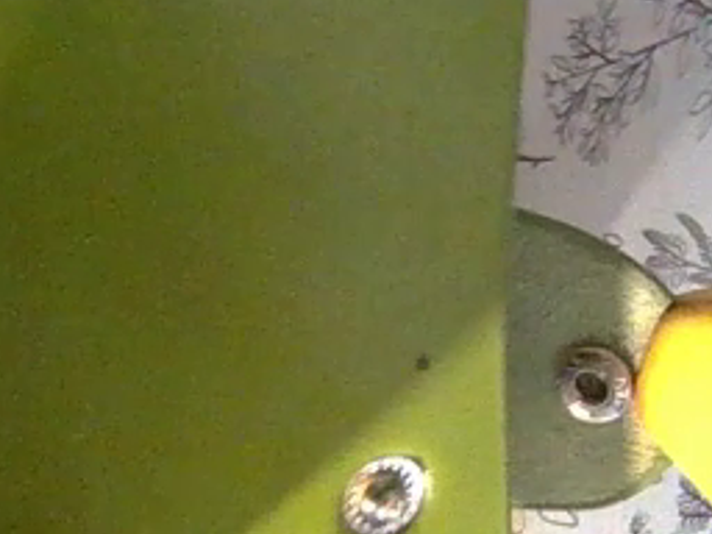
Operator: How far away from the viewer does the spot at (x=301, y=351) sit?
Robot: It's roughly 4 inches from the lens.
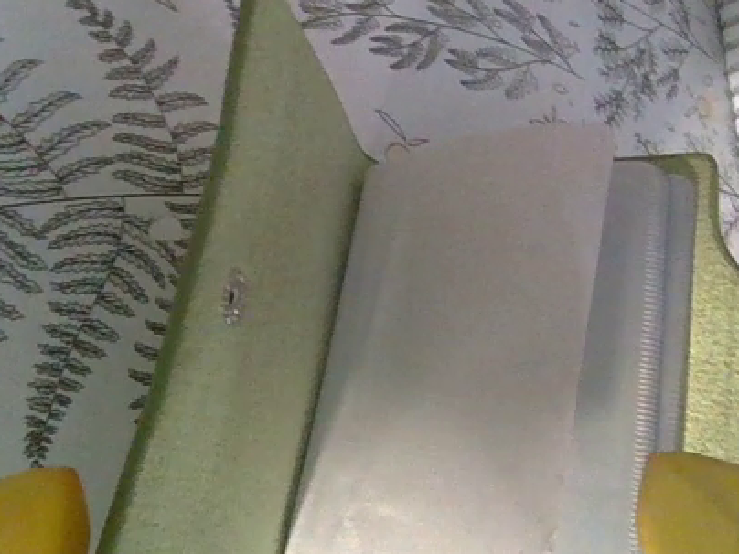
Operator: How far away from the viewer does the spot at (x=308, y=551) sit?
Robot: It's roughly 5 inches from the lens.
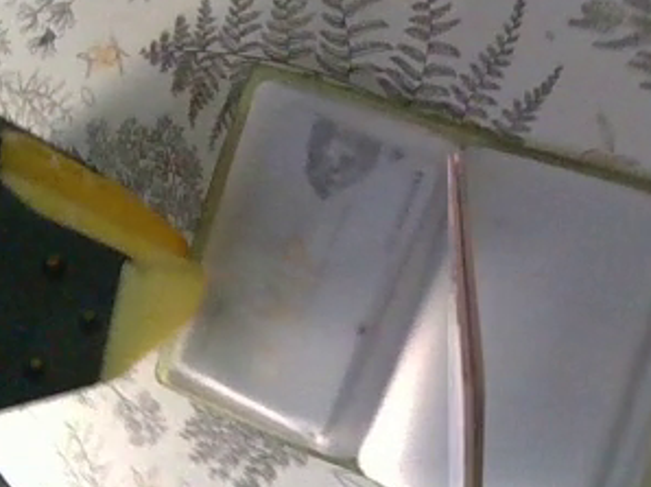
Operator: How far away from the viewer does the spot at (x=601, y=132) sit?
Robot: It's roughly 9 inches from the lens.
